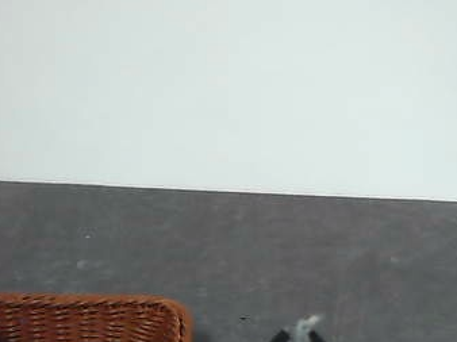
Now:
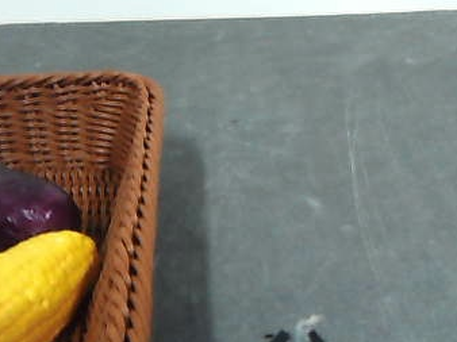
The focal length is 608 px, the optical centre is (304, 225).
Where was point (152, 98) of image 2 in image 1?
[183, 327]
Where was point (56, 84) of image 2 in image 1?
[110, 306]
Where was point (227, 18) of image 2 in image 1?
[247, 193]
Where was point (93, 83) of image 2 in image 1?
[139, 306]
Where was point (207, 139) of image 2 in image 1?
[219, 337]
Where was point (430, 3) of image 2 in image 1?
[420, 195]
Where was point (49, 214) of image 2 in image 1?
out of view
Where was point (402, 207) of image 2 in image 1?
out of view
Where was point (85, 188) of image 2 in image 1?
out of view
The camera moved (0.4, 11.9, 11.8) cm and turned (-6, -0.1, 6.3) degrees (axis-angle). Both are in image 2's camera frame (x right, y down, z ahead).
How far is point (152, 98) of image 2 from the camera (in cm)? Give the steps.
Match in image 1: (183, 327)
Lens distortion: small
With the camera's turn undone = (183, 327) rotated by (6, 0.1, -6.3) degrees = (194, 275)
Shift in y = 275 - 98 = 177 px
Pixels from centre = 275 - 225 = 50 px
Depth = (focal length * move down - pixels from centre * move ahead) / shift = (608 * 11.9 - 50 * 11.8) / 177 = (7235.2 - 590) / 177 = 6645.2 / 177 = 37.5 cm
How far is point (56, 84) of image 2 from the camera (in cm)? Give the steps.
Match in image 1: (110, 306)
Lens distortion: small
With the camera's turn undone = (110, 306) rotated by (6, 0.1, -6.3) degrees = (120, 262)
Shift in y = 262 - 84 = 178 px
Pixels from centre = 262 - 225 = 37 px
Depth = (focal length * move down - pixels from centre * move ahead) / shift = (608 * 11.9 - 37 * 11.8) / 178 = (7235.2 - 436.6) / 178 = 6798.6 / 178 = 38.2 cm
